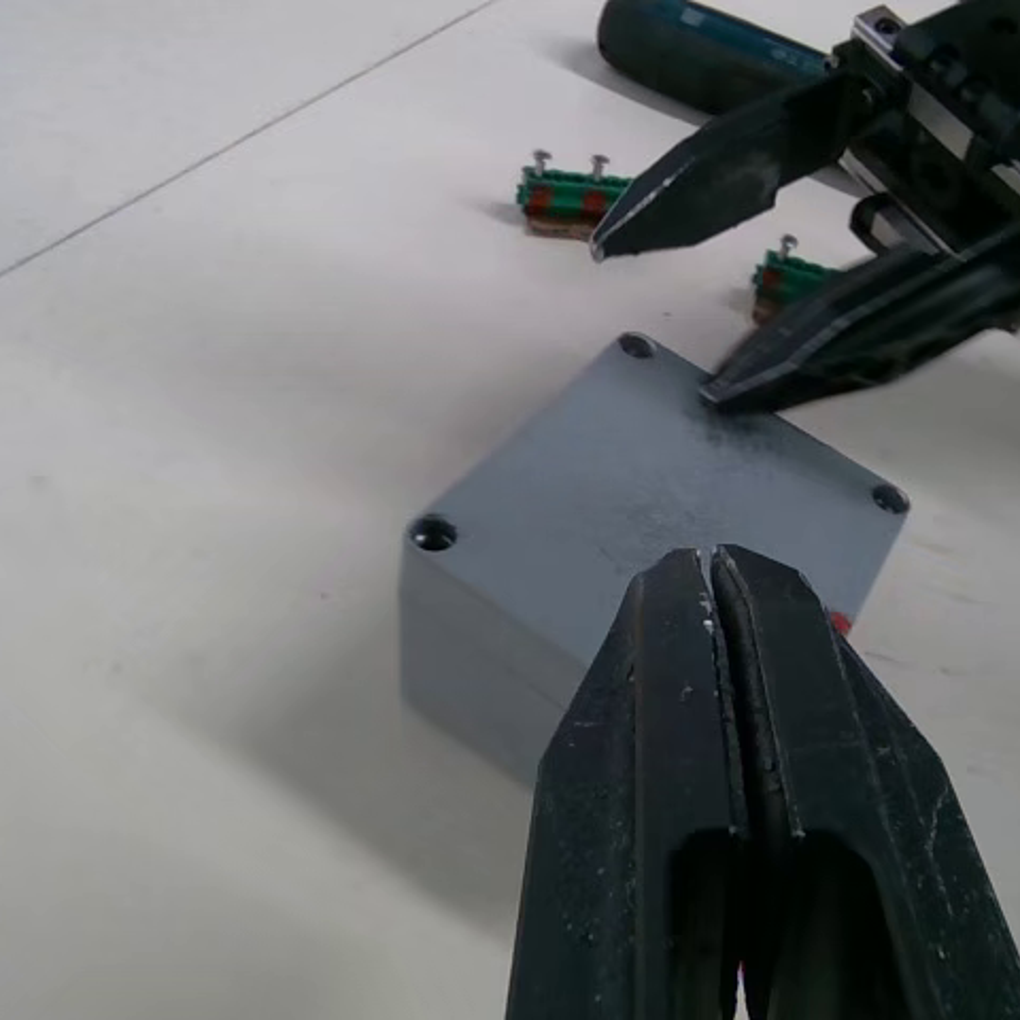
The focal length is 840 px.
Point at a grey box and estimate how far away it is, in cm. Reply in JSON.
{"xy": [479, 661], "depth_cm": 14.3}
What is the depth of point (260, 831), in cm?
14.8
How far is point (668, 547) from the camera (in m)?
0.143
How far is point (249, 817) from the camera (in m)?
0.149
